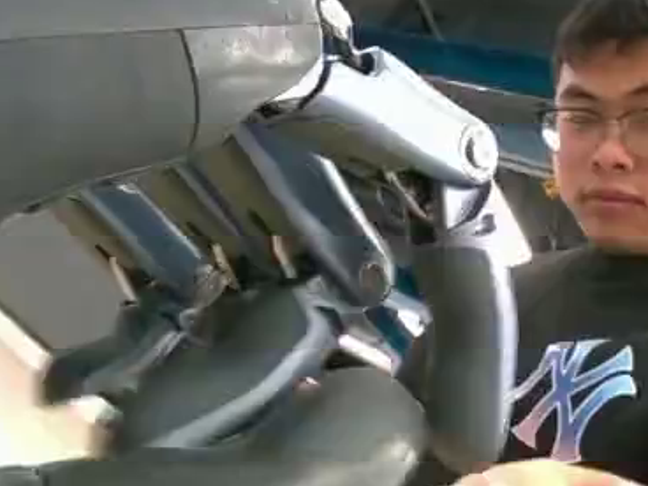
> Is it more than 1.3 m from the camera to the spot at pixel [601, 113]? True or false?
false
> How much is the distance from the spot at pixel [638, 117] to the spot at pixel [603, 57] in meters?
around 0.054 m
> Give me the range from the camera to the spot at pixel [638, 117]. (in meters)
around 0.581 m
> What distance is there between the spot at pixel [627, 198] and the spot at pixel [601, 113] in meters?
around 0.076 m
